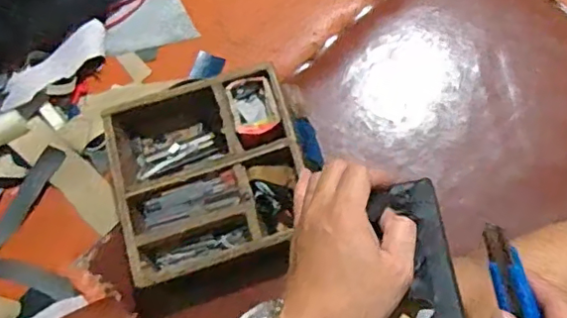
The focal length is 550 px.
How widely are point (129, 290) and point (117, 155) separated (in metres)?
0.180

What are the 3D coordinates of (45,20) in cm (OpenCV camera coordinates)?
(-31.2, -19.0, 78.8)

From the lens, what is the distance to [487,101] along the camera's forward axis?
2.442 ft

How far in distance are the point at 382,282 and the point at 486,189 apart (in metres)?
0.386

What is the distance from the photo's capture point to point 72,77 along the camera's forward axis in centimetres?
80.1

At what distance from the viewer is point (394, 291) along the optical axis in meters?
0.389

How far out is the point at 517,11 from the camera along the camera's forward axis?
2.494 feet

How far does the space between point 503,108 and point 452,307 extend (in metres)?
0.407

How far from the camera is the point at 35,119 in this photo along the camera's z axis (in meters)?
0.788

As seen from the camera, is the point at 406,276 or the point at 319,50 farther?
the point at 319,50

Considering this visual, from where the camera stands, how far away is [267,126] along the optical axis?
703 mm

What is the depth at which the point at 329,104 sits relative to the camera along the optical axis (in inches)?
30.29

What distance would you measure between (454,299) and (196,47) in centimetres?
54.1

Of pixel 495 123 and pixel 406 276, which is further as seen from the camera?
pixel 495 123

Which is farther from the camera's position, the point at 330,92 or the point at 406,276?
the point at 330,92

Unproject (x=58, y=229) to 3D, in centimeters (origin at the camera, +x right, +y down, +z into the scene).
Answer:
(-29.5, 9.0, 82.9)

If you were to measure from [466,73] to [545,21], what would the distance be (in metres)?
0.150

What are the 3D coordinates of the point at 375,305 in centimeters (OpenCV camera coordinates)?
(6.6, 9.9, 38.7)

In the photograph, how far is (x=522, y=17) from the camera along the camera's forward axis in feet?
2.483

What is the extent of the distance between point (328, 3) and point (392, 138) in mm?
228

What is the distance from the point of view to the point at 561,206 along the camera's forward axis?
0.679 metres
